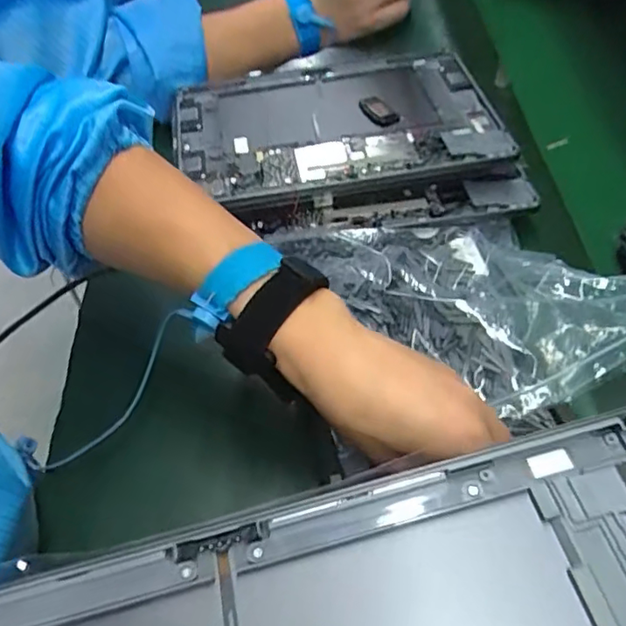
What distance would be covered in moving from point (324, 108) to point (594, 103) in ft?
2.677

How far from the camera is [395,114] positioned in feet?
1.554

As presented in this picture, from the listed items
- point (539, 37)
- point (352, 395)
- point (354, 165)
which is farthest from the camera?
point (539, 37)

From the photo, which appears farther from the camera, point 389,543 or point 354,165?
point 354,165

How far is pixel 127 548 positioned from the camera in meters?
0.156

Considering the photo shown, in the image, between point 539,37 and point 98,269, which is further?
point 539,37

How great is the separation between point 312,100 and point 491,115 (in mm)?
150

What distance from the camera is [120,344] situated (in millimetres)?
421

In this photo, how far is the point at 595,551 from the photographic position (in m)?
0.151

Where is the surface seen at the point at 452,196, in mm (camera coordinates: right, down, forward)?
(109, -91, 455)

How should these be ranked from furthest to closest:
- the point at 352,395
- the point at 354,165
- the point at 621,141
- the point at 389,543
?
the point at 621,141 > the point at 354,165 > the point at 352,395 > the point at 389,543

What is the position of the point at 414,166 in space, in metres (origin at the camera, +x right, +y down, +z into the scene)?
(0.076, -0.109, 0.434)

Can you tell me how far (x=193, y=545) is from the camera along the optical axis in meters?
0.157

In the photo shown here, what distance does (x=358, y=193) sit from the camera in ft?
1.422

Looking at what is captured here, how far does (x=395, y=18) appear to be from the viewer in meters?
0.550

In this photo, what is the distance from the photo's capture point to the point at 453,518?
15.9cm

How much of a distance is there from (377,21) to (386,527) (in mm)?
516

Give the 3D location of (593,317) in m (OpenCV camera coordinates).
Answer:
(0.178, 0.003, 0.369)

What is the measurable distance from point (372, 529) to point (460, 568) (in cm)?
2.5

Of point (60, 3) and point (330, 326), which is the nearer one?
point (330, 326)

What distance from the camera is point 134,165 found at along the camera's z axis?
0.987 ft

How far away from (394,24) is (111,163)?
36.8 cm

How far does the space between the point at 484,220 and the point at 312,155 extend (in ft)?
0.464
